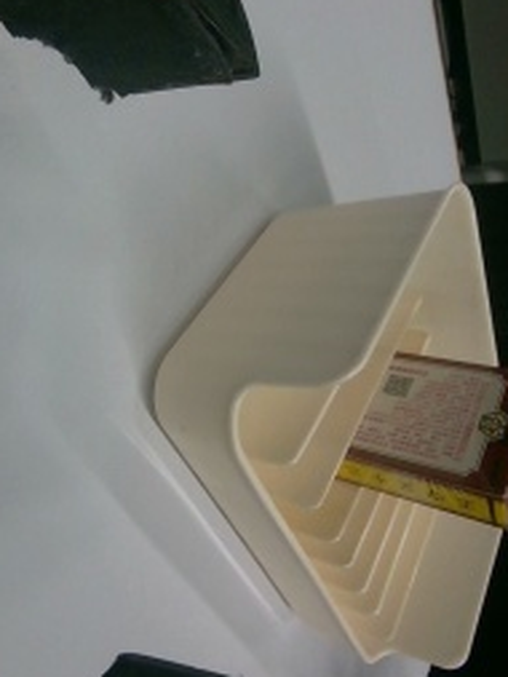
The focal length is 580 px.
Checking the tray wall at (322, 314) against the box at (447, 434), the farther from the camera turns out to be the box.
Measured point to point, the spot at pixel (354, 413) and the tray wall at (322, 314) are 6.7 cm apart.
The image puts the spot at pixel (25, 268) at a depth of 18.6 cm.
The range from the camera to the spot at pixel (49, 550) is 20.5 cm.
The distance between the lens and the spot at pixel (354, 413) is 25.4 cm.
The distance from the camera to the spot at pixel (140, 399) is 23.2 cm.
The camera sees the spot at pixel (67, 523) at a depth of 21.0 cm.
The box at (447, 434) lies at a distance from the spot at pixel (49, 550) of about 15.8 cm.
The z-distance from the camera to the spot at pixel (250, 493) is 22.3 cm.
